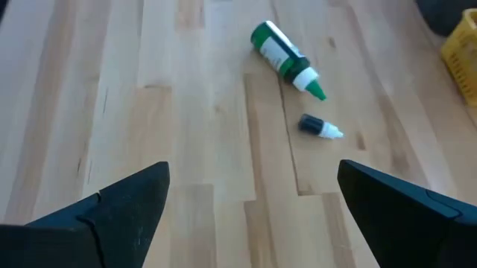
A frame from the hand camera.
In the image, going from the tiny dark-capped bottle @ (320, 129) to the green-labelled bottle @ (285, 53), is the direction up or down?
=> up
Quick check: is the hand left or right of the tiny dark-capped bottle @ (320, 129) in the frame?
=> left
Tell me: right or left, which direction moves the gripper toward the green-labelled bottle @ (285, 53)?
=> right
